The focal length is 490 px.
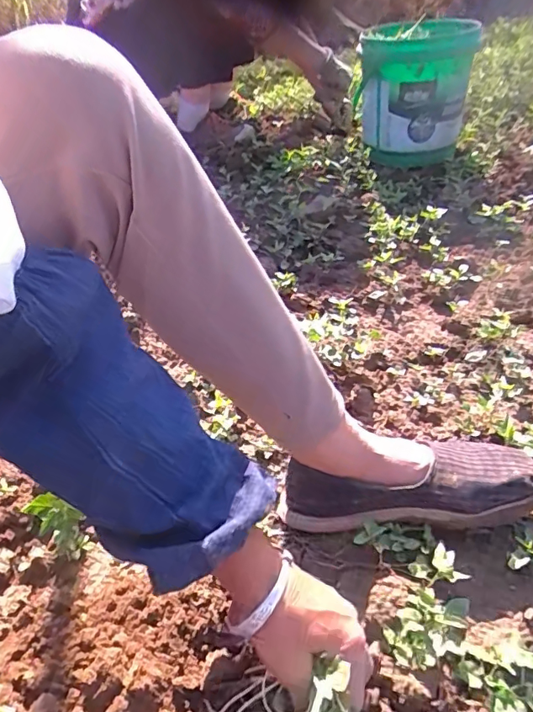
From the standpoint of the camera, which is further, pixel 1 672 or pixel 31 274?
pixel 1 672

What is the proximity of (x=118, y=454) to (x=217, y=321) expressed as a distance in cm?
13.3

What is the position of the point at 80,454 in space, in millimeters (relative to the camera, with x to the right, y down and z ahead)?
(-105, 55, 275)

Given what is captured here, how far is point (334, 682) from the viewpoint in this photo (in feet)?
1.01

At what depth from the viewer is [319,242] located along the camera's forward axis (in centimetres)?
91.5

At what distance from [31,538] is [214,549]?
1.081ft

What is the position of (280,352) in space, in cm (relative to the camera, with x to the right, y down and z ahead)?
(1.1, -0.3, 39.8)

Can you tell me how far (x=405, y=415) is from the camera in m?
0.59

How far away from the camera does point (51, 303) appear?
25.5 centimetres

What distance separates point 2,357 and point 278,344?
20.7cm

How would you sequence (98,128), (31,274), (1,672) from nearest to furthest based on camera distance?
1. (31,274)
2. (98,128)
3. (1,672)

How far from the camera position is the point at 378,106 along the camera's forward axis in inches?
40.69

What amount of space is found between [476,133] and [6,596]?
1256 mm

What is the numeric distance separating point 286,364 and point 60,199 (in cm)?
20.5

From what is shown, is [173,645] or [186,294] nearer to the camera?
[186,294]

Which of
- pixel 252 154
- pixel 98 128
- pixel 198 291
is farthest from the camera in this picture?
pixel 252 154

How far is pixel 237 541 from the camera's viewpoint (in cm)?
28.6

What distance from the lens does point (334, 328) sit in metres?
0.62

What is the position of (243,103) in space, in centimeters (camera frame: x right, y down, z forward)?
(-6.8, -74.3, 143.3)

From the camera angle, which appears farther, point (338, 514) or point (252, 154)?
point (252, 154)

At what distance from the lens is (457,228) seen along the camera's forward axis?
2.930 ft

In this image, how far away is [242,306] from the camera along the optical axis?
1.228 ft

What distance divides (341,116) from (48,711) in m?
1.29
